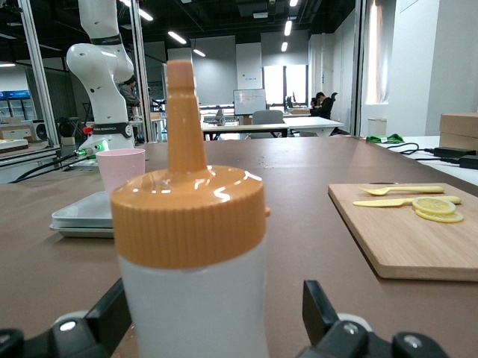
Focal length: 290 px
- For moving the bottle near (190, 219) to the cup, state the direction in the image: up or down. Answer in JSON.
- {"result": "up"}
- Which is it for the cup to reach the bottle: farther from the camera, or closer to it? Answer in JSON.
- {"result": "closer"}
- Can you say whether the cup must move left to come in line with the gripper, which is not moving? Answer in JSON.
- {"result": false}
